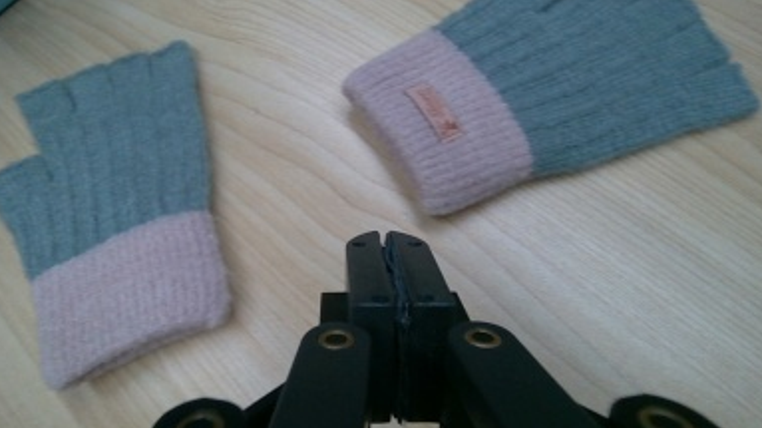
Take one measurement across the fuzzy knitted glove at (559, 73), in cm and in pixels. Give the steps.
True size: about 15.1 cm
Endpoints: (381, 133), (704, 26)
Size in the image = sqrt((704 - 381)^2 + (133 - 26)^2) = 340 px
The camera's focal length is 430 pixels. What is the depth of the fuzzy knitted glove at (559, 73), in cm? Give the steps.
Depth = focal length * true size / size in the image = 430 * 15.1 / 340 = 19.1 cm
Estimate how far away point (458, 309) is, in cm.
8.1
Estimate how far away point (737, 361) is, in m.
0.155
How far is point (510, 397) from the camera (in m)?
0.056
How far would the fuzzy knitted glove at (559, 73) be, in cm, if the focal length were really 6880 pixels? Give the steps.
Depth = focal length * true size / size in the image = 6880 * 15.1 / 340 = 305.6 cm
